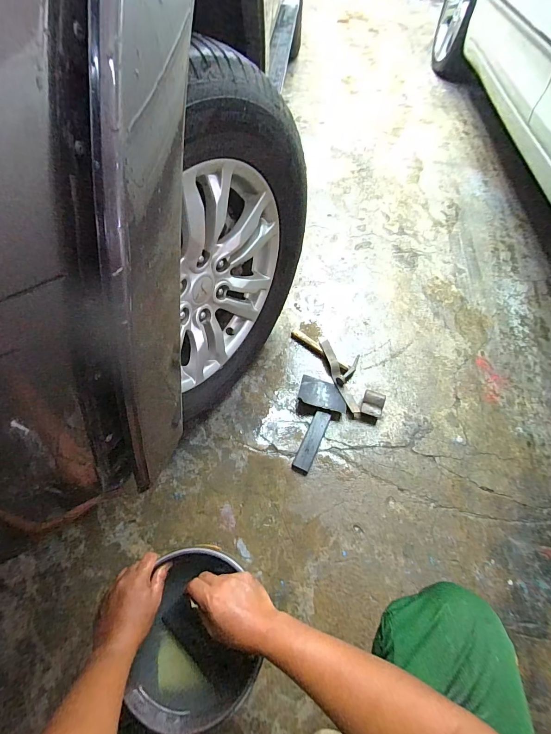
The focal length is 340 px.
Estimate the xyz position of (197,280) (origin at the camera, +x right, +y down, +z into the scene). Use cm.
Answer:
(-15.8, -17.6, 68.0)

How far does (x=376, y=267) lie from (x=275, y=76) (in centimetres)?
92.4

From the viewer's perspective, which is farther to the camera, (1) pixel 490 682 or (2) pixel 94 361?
(1) pixel 490 682

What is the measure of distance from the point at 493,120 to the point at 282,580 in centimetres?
271.5

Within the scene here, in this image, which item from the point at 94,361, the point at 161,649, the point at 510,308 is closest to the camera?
the point at 94,361

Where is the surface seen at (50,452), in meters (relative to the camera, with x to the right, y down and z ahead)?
(-0.179, 0.068, 0.268)

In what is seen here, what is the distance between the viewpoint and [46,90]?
182mm

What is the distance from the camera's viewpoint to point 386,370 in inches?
41.04

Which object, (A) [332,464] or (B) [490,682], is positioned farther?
(A) [332,464]

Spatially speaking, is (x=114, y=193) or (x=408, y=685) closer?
(x=114, y=193)

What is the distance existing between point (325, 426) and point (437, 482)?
1.042ft

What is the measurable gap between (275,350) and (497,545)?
764mm

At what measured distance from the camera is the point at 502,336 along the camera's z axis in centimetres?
113.7

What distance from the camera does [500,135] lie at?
1.937m

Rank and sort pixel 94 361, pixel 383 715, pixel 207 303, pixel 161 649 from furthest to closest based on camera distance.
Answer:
1. pixel 207 303
2. pixel 161 649
3. pixel 383 715
4. pixel 94 361

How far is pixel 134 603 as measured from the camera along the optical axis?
0.503m

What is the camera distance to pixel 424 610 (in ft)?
1.581

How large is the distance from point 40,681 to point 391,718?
28.11 inches

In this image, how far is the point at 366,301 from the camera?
1.195 m

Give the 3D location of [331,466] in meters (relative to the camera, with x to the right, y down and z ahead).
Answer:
(0.147, 0.262, 0.881)

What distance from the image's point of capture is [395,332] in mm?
1114

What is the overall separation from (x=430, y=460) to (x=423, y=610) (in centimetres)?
46.8

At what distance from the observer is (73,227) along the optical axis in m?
0.215
